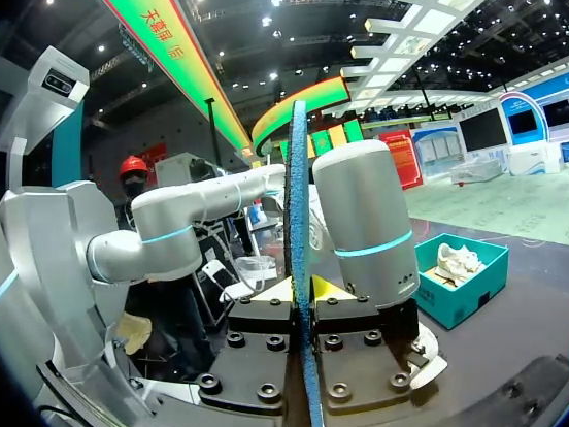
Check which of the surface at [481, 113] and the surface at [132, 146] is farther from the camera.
The surface at [132, 146].
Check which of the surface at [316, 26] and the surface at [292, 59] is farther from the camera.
The surface at [292, 59].
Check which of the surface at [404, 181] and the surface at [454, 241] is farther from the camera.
The surface at [404, 181].
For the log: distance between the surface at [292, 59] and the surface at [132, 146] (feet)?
21.5ft.
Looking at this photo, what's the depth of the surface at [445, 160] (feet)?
20.3ft.
